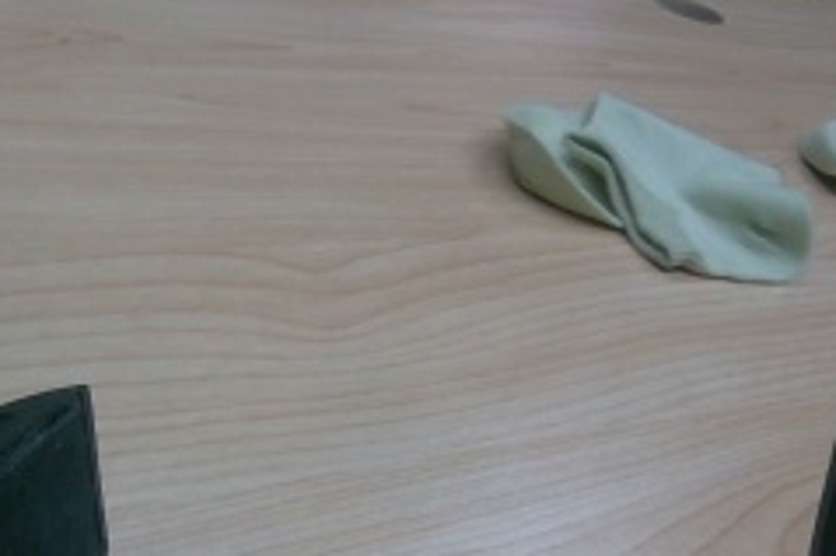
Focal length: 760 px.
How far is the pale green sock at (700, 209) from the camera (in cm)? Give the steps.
True size ≈ 12.1 cm
Edges: (507, 122), (807, 257)
Size in pixels = sqrt((807 - 507)^2 + (257 - 122)^2) = 329 px
Depth = focal length * true size / size in pixels = 760 * 12.1 / 329 = 28.0 cm
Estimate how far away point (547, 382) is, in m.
0.21
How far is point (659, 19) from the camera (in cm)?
49.0
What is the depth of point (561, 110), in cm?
33.9
